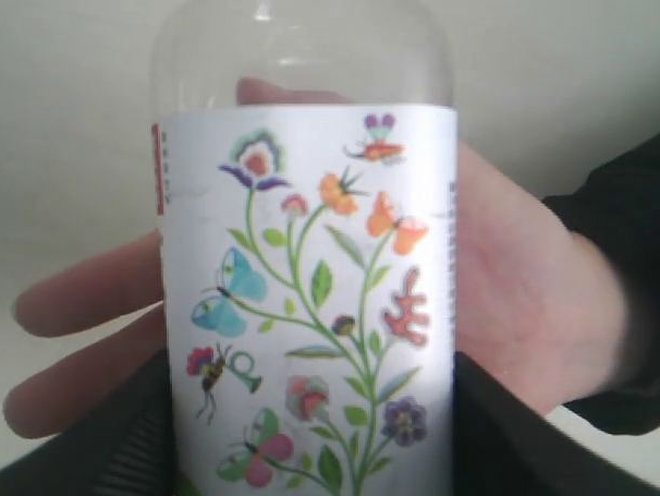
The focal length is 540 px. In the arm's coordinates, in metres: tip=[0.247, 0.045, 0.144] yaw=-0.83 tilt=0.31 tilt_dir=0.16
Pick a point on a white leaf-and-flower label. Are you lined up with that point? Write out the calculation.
White leaf-and-flower label: pixel (313, 315)
Spot straight below the gripper: (317, 391)
Gap right in the image ~ -0.007 m
Gap up in the image ~ 0.024 m
Image right, in the arm's axes = (cos(yaw), sin(yaw)) = (cos(-0.83), sin(-0.83)) = (0.675, -0.738)
Image up, in the arm's axes = (-sin(yaw), cos(yaw)) = (0.738, 0.675)
Move = gap right * image right + gap up * image up = -0.007 * (0.675, -0.738) + 0.024 * (0.738, 0.675) = (0.013, 0.021) m
Target = tip + move = (0.247, 0.045) + (0.013, 0.021) = (0.260, 0.066) m
Distance to move = sqrt(0.013**2 + 0.021**2) = 0.025 m
Lined up (within 0.02 m)? 0.025 >= 0.02, so no
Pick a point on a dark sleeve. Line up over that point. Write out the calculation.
Dark sleeve: pixel (618, 271)
Spot straight below the gripper: (317, 391)
Gap right in the image ~ 0.107 m
Gap up in the image ~ 0.020 m
Image right, in the arm's axes = (cos(yaw), sin(yaw)) = (cos(-0.83), sin(-0.83)) = (0.675, -0.738)
Image up, in the arm's axes = (-sin(yaw), cos(yaw)) = (0.738, 0.675)
Move = gap right * image right + gap up * image up = 0.107 * (0.675, -0.738) + 0.020 * (0.738, 0.675) = (0.087, -0.065) m
Target = tip + move = (0.247, 0.045) + (0.087, -0.065) = (0.334, -0.020) m
Distance to move = sqrt(0.087**2 + (-0.065)**2) = 0.109 m
Lined up before moving (within 0.02 m)? 0.109 >= 0.02, so no
